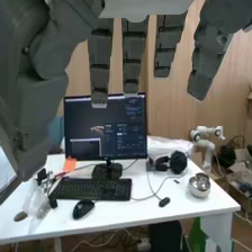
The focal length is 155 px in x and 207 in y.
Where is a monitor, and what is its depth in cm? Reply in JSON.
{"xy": [106, 128], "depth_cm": 100.8}
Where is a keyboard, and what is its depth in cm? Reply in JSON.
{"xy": [93, 189], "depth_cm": 86.7}
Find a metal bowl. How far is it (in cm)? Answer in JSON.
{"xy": [199, 185], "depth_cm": 82.1}
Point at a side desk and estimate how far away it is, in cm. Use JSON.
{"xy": [168, 209], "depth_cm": 73.7}
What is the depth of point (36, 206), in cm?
69.4
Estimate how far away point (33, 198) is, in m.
0.680
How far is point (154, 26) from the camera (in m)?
2.431
